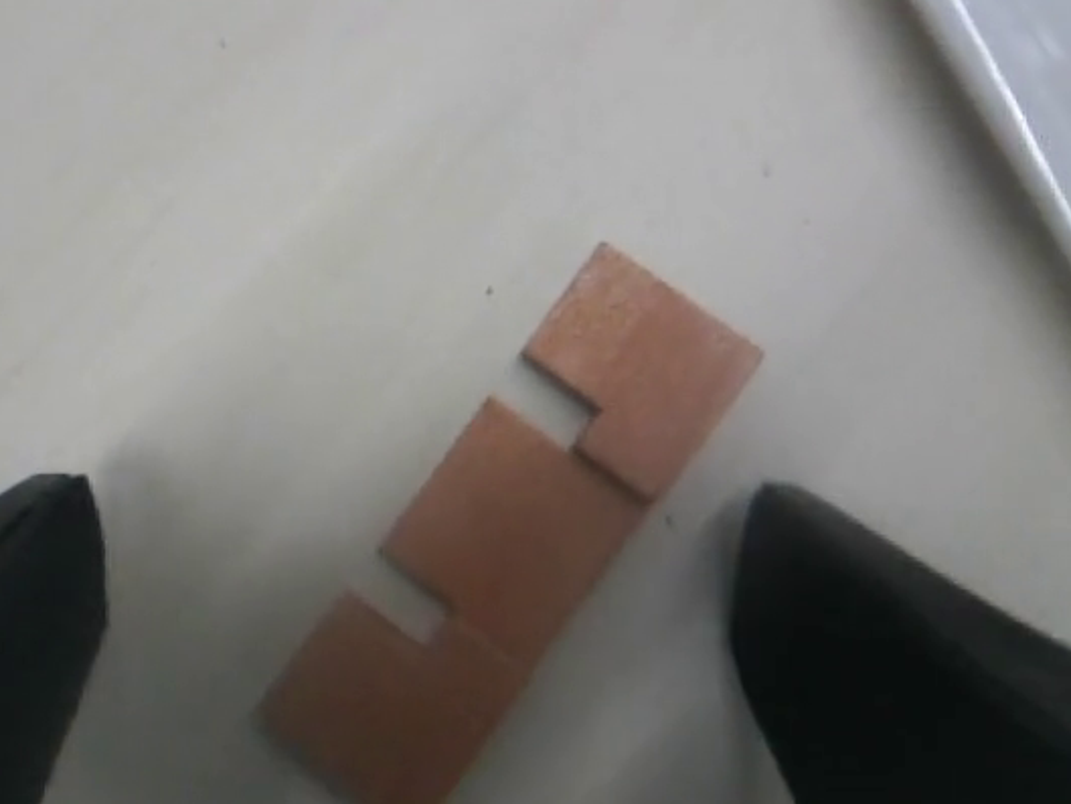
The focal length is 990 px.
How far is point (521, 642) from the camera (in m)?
0.130
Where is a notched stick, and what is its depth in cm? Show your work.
Location: (517, 564)
Edge pixels: (330, 784), (682, 296)
Size in the image = sqrt((682 - 330)**2 + (784 - 296)**2) = 602 px
Actual size ~ 7.8 cm
Distance from the camera = focal length * actual size / size in the image = 990 * 7.8 / 602 = 12.8 cm
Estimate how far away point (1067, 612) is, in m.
0.125
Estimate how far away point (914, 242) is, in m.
0.132
